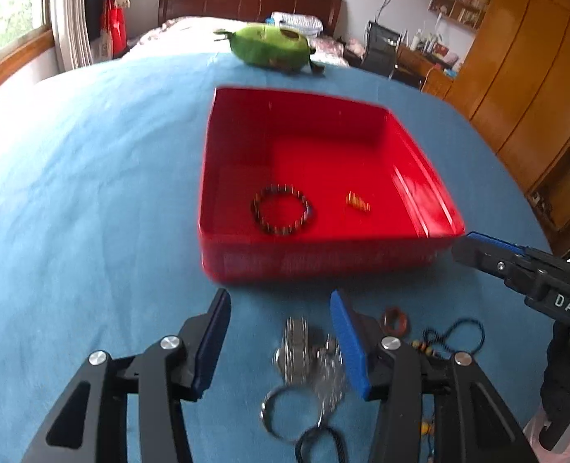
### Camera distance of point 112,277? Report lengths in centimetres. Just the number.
18.2

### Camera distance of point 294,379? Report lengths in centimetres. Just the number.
17.0

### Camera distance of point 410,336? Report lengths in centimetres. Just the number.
20.7

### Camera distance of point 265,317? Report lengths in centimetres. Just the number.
19.5

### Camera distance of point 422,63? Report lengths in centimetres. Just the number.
178.1

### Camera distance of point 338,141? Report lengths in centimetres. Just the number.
34.8

